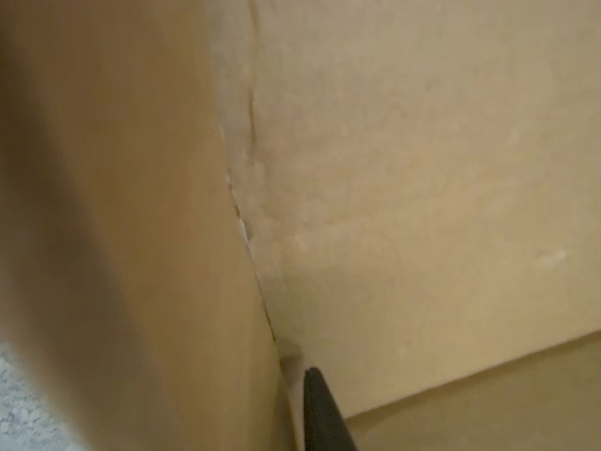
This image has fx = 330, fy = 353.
Distance from the jaw tips to the cardboard at <485, 71> along the approach axis? I need it in mm.
Roughly 25 millimetres.

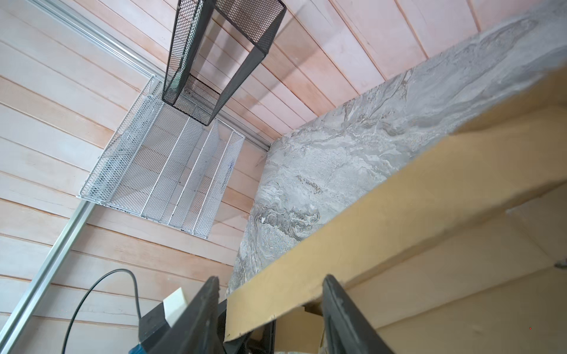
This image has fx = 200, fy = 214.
Distance from the jaw tips to the cardboard at <408, 221> along the approach axis? I need it in mm.
Roughly 33 millimetres.

